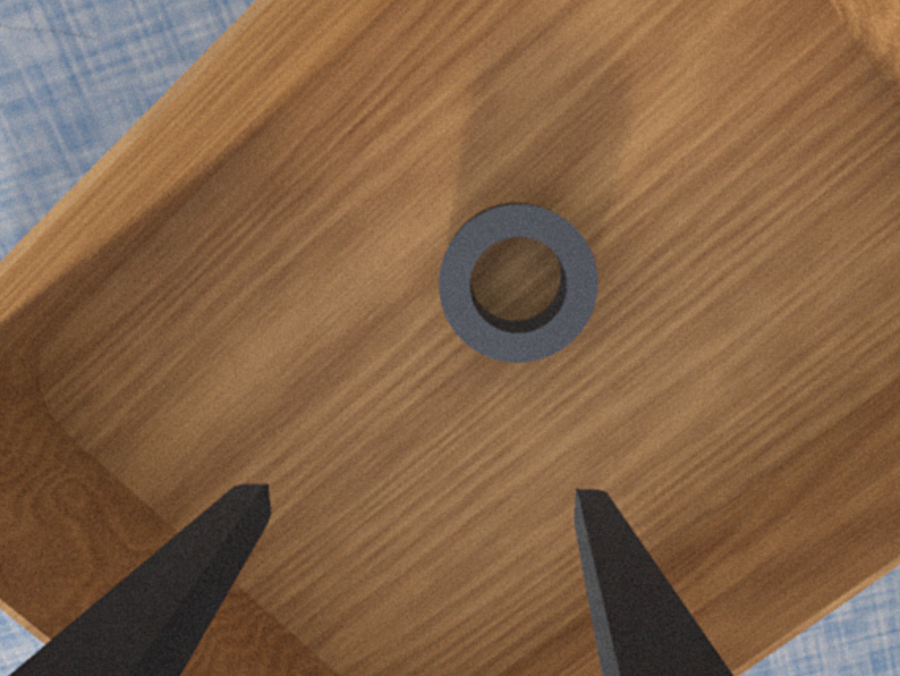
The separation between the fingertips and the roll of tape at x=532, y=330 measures 12.7 cm.
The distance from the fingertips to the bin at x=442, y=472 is 15.7 cm.
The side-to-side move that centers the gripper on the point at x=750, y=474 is 10.8 cm to the right.
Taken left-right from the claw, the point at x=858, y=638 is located 16.3 cm to the right.
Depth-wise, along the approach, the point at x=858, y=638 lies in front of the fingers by 14.2 cm.
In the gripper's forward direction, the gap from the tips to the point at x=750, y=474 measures 14.1 cm.
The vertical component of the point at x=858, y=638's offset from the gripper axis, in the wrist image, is 15.4 cm down.
